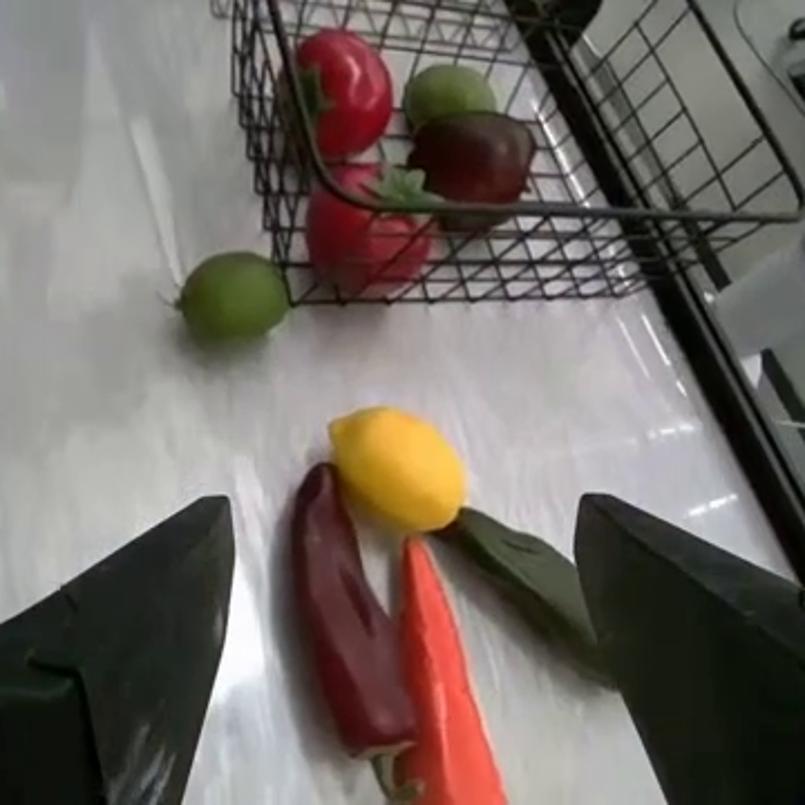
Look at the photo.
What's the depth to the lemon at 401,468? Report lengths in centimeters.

33 cm.

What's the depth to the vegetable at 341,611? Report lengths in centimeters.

31 cm.

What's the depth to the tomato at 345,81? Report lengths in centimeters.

40 cm.

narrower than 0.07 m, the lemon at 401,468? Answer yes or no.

Yes.

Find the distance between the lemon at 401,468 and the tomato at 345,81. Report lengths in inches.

9 in.

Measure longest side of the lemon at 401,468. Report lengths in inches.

3 in.

